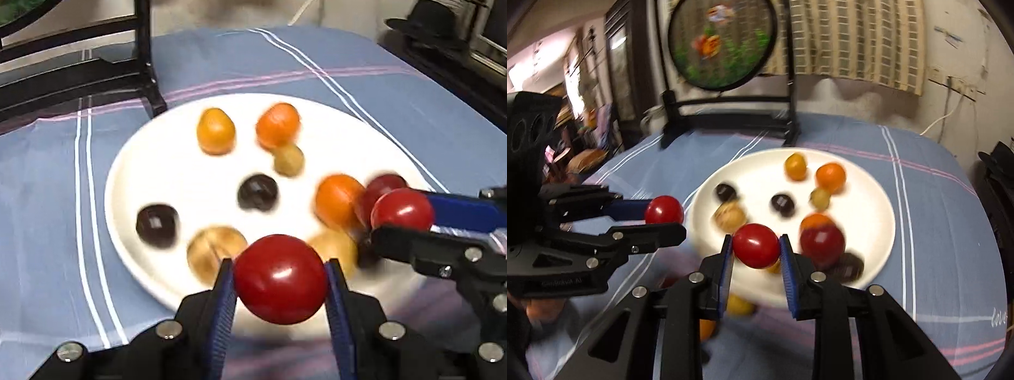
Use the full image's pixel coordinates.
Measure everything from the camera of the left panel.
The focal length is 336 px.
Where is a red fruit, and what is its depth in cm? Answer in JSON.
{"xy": [280, 277], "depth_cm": 10.2}
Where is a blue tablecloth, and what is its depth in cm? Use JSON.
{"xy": [7, 216], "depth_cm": 21.6}
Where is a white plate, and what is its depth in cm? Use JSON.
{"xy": [127, 184], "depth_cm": 23.8}
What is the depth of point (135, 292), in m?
0.194
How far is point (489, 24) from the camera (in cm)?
115.6
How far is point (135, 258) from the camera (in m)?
0.183
